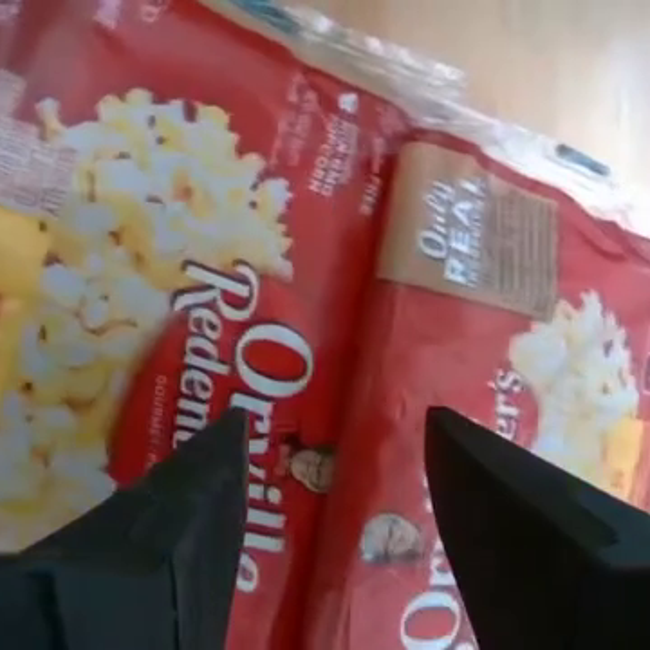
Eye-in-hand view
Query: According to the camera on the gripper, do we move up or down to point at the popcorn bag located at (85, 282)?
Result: Up
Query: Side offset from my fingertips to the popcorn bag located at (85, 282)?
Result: Left by 4.7 cm
